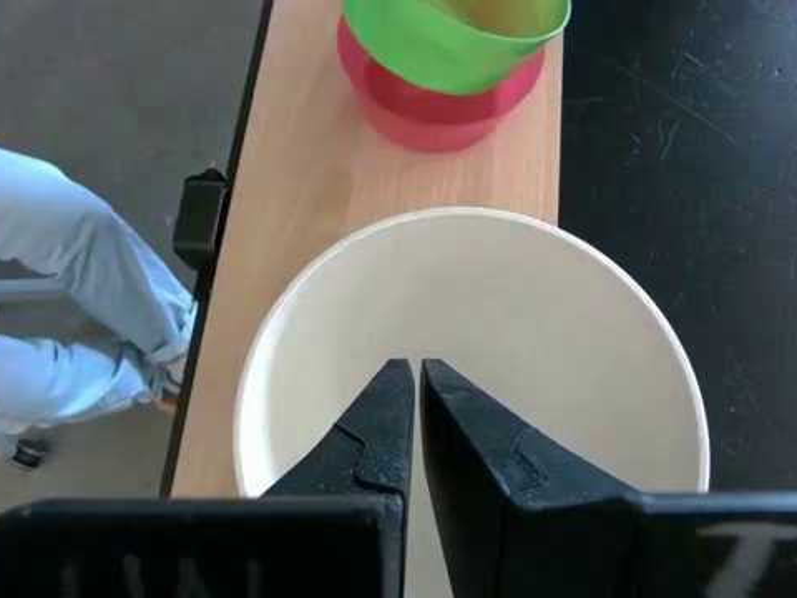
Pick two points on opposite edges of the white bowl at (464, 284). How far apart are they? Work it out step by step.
Actual size ≈ 14.2 cm
Edge pixels: (250, 353), (682, 348)
Size in pixels = sqrt((682 - 250)^2 + (353 - 348)^2) = 432 px
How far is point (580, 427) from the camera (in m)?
0.205
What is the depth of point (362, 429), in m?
0.074
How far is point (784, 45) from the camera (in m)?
0.406
